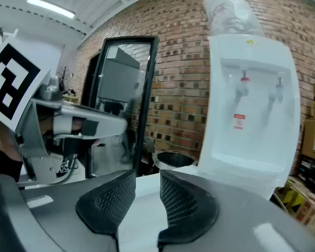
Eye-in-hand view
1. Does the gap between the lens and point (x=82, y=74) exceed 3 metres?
no
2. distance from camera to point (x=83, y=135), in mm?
approx. 92 millimetres
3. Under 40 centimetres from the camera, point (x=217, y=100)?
yes
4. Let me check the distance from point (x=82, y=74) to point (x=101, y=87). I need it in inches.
approx. 66.7 inches
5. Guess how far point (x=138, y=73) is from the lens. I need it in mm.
approx. 525 millimetres
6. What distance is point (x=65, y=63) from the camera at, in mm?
approx. 1773 millimetres
